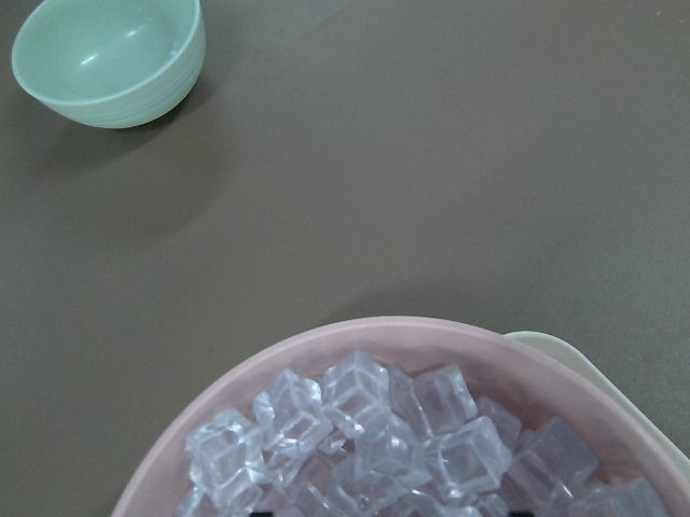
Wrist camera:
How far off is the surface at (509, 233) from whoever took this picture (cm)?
Roughly 30.3 cm.

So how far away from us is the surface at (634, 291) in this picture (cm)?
Somewhere near 27.9 cm.

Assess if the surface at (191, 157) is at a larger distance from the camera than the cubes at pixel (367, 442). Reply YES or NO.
YES.

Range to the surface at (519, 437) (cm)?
Close to 19.0 cm.

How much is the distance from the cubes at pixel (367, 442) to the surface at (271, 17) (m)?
Approximately 0.351 m.

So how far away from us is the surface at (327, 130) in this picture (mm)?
352 mm from the camera.

